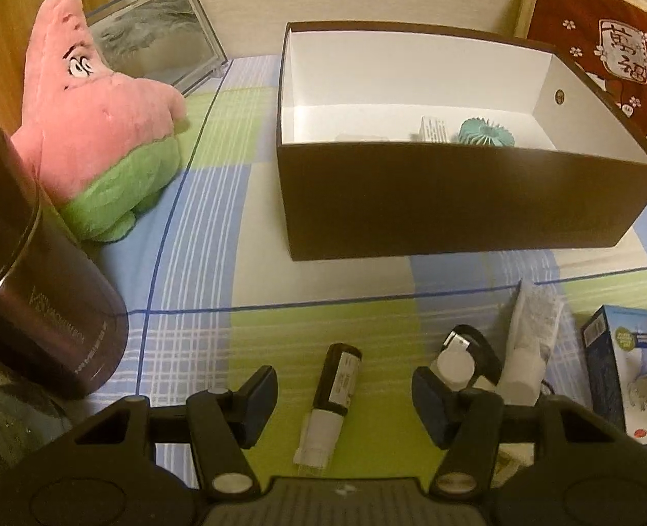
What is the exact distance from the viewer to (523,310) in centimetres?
26.6

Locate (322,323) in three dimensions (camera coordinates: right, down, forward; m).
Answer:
(-0.001, 0.045, 0.285)

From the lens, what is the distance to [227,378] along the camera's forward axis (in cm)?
25.9

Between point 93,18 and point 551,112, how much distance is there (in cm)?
58.5

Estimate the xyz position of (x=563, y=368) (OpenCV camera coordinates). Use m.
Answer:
(0.191, 0.083, 0.253)

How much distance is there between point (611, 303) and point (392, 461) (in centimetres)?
25.4

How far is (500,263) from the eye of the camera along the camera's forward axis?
12.31 inches

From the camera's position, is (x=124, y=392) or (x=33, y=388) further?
(x=124, y=392)

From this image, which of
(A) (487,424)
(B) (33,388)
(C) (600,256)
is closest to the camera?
(A) (487,424)

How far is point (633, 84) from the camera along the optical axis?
35.2 centimetres

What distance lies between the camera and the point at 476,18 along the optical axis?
51.1cm

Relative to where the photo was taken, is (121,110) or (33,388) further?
(121,110)

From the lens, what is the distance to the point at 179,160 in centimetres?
36.1

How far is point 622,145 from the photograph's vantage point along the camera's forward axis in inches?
11.40

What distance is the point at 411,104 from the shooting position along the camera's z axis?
0.455m

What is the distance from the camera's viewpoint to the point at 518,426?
0.267 ft

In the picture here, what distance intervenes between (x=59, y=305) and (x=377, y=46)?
401mm

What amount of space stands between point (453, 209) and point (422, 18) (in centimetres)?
44.2

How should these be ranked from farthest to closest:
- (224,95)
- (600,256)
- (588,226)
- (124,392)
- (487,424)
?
1. (224,95)
2. (600,256)
3. (588,226)
4. (124,392)
5. (487,424)

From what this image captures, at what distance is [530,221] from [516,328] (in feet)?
0.325

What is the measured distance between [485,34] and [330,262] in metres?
0.333

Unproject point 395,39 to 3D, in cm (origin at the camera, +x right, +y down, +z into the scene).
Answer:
(7.8, -25.7, 37.9)

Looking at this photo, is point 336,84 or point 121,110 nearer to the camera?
point 121,110
